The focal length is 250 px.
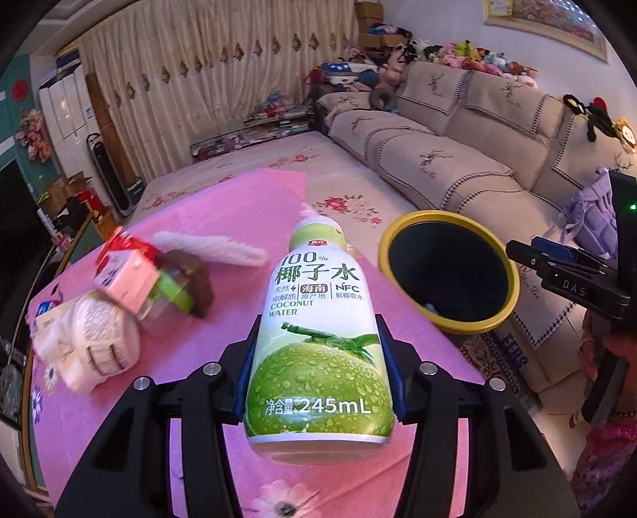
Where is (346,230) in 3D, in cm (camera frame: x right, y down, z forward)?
(12.8, -14.2, 106.1)

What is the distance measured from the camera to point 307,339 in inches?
3.17

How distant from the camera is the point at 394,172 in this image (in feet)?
3.915

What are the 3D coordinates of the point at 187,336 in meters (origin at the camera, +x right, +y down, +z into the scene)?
(-0.120, 0.068, 0.197)

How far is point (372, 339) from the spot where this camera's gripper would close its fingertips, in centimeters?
5.0

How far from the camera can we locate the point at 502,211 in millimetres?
689

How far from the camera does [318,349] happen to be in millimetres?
77

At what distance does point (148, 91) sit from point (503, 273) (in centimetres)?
287.7

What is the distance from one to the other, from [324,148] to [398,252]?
1665 mm

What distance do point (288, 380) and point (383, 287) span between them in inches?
6.67

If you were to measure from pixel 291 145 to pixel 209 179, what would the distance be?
0.743 metres

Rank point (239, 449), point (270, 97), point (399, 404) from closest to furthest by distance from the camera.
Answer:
point (399, 404), point (239, 449), point (270, 97)

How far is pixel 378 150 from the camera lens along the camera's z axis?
4.200 ft

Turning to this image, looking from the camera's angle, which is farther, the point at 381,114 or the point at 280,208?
the point at 381,114

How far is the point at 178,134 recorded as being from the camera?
2013 millimetres

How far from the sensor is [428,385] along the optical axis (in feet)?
0.220

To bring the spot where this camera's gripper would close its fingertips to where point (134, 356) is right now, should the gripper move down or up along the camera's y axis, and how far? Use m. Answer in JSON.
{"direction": "down", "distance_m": 0.054}

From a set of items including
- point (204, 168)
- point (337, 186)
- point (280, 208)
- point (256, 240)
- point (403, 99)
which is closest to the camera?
point (256, 240)

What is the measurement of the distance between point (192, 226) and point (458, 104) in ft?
5.658

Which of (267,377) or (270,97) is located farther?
(270,97)

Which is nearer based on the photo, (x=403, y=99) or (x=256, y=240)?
(x=256, y=240)

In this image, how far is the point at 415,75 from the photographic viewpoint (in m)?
1.408

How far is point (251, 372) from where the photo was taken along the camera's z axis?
80mm

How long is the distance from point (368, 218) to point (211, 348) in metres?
1.022

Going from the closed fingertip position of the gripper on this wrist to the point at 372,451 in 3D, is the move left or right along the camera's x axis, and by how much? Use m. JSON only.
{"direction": "right", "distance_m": 0.019}

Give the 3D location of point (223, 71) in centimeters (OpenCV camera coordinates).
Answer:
(-93.4, -192.6, 176.9)

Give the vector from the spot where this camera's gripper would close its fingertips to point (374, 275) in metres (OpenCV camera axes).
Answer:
(0.055, -0.023, 0.102)
